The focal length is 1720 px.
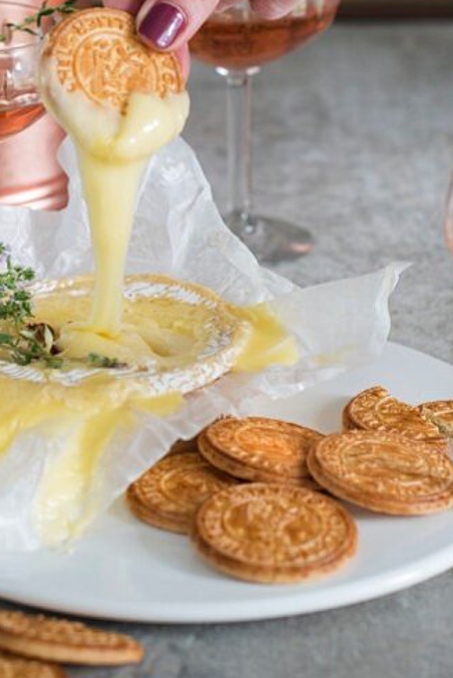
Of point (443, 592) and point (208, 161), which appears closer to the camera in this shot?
point (443, 592)

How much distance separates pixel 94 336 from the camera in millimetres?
1159

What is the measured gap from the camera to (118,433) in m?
1.05

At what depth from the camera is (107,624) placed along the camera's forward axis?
0.97 metres

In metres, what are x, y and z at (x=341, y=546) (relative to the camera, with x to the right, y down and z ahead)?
(0.06, 0.11, 0.97)

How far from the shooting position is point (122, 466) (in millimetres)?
1031

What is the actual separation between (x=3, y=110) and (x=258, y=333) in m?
0.29

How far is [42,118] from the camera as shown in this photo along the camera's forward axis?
1.56 m

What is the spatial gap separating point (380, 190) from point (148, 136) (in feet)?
2.07

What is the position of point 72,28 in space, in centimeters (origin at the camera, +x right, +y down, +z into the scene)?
(-10, -21, 114)

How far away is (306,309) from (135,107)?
19 cm

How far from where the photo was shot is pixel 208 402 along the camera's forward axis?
1103mm

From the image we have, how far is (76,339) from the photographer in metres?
1.16

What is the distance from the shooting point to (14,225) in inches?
51.8

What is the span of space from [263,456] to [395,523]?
91 mm

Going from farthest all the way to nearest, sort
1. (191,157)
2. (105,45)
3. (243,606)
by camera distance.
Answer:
(191,157)
(105,45)
(243,606)

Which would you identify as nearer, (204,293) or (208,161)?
(204,293)

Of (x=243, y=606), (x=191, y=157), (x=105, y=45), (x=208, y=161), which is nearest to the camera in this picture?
(x=243, y=606)

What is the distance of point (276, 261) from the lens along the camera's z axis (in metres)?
1.55

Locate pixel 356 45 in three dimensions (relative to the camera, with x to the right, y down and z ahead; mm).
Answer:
(171, -384, 2242)

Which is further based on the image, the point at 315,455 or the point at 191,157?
the point at 191,157

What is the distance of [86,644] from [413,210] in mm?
862

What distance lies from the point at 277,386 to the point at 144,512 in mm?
159
